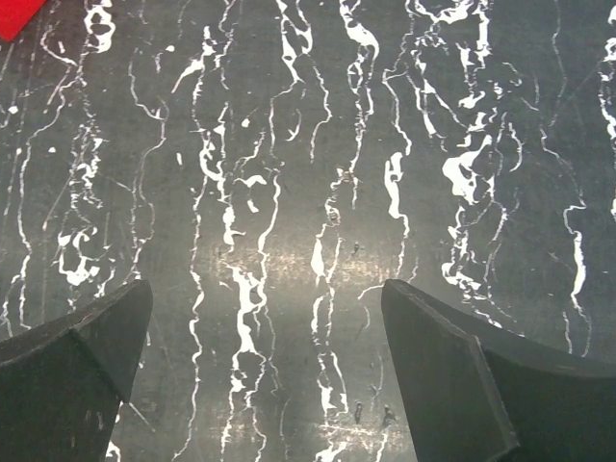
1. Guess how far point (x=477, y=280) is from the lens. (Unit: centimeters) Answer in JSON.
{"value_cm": 32.7}
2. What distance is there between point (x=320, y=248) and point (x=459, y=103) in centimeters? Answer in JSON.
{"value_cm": 16.4}
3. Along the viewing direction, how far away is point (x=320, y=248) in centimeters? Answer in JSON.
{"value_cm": 32.0}
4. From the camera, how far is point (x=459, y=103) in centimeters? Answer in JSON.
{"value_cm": 34.9}
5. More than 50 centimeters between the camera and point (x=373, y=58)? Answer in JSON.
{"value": false}
